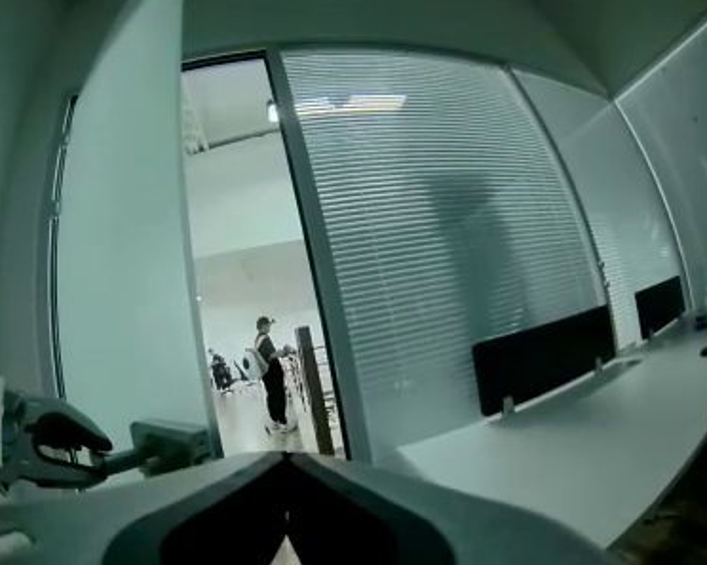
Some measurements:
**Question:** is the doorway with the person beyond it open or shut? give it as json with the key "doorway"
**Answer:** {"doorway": "open"}

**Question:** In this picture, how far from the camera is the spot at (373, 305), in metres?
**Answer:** 0.889 meters

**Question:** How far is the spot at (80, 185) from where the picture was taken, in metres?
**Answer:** 0.712 meters

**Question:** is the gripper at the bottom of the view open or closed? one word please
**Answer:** closed

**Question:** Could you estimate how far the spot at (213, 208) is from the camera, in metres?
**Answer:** 2.583 meters

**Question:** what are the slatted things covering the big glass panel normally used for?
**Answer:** blocking light and giving privacy

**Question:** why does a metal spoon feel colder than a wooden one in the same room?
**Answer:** metal conducts heat away from your hand faster than wood does.

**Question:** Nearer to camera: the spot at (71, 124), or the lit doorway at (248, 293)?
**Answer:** the spot at (71, 124)

